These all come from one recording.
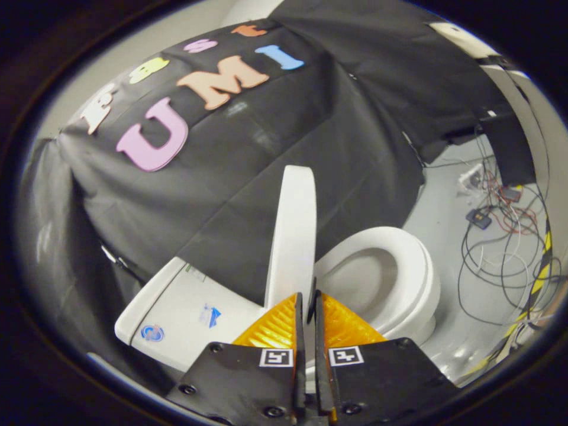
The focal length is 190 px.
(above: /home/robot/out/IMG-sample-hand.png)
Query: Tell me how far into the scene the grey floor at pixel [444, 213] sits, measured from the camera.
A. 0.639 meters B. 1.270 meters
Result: A
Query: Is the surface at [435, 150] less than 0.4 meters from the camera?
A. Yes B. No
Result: B
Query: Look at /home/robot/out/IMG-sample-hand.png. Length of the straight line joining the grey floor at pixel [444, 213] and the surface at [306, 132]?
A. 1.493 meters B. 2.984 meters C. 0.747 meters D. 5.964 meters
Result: C
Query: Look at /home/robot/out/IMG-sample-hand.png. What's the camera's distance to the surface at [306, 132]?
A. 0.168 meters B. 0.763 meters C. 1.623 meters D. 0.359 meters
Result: B
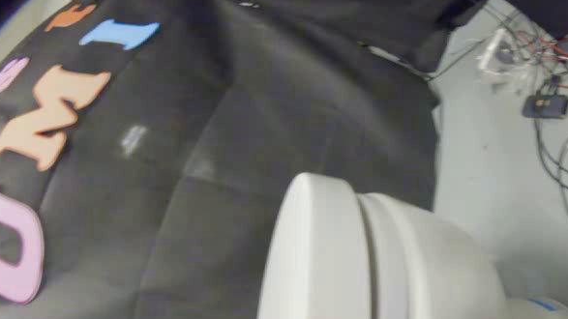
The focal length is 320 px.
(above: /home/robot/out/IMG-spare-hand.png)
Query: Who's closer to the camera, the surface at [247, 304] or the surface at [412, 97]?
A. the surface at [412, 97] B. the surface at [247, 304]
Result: B
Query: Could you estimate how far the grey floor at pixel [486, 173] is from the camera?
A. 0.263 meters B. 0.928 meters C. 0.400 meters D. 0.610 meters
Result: D
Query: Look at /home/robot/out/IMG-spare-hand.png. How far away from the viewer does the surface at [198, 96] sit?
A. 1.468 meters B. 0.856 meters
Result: B
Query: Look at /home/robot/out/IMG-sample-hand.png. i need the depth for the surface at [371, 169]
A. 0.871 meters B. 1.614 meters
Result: A
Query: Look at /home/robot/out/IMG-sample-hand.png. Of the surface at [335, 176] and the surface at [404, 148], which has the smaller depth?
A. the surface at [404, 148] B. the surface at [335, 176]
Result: B
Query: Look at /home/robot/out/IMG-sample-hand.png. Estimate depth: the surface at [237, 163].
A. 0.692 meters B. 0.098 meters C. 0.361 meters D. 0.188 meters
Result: A
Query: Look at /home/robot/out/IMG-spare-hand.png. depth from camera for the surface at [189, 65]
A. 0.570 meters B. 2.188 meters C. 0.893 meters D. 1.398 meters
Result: C
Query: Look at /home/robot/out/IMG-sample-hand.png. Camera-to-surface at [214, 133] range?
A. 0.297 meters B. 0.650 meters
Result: B
